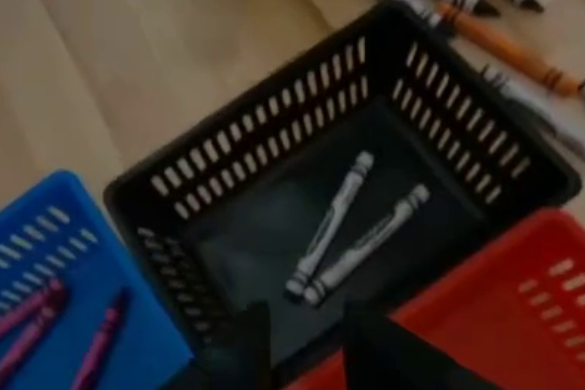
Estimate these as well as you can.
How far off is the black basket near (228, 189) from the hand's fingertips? 140 millimeters
